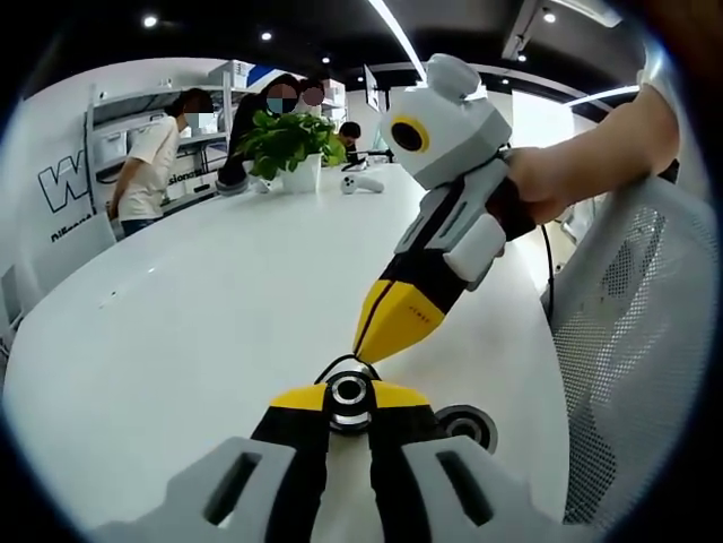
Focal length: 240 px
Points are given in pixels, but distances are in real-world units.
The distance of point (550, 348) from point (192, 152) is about 308.9 cm.
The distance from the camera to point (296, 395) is 9.5 cm.
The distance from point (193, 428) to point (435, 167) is 23.5 cm.
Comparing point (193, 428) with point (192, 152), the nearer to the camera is point (193, 428).
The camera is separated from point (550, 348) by 14.9 cm.
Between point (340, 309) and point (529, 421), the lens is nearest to point (529, 421).
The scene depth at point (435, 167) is 13.7 cm.
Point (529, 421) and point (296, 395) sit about 14.3 cm from each other.
